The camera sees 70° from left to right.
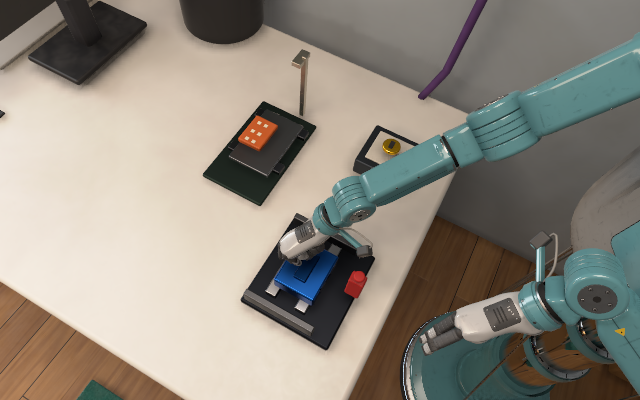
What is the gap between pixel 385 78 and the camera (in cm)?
141.2

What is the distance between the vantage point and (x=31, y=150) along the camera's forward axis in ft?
3.93

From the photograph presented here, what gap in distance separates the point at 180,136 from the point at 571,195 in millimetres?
1286

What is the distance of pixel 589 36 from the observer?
112.5cm

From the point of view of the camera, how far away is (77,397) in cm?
158.1

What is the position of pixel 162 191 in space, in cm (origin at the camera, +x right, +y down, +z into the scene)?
(-40.2, -2.2, 116.4)

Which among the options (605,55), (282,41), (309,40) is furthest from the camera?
(309,40)

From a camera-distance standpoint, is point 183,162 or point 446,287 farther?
point 446,287

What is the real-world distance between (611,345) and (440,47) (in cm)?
102.1

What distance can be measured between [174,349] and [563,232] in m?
1.45

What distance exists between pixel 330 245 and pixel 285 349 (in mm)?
261

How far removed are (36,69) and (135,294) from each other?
0.79 m

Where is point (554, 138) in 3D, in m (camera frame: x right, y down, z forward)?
(0.724, -0.190, 1.409)

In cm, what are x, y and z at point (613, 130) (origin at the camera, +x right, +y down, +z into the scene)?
(82.9, -19.6, 128.9)

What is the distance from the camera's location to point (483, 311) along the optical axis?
2.048ft

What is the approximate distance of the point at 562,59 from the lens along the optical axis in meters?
1.20

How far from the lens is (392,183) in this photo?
0.78m

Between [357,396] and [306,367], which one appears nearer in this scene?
[306,367]

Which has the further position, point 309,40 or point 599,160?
point 309,40

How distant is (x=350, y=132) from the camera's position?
1.30 m

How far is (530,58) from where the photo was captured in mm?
1246

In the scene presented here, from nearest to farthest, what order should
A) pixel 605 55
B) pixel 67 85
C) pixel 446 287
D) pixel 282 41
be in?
pixel 605 55 → pixel 67 85 → pixel 282 41 → pixel 446 287

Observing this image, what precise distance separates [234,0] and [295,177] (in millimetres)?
551
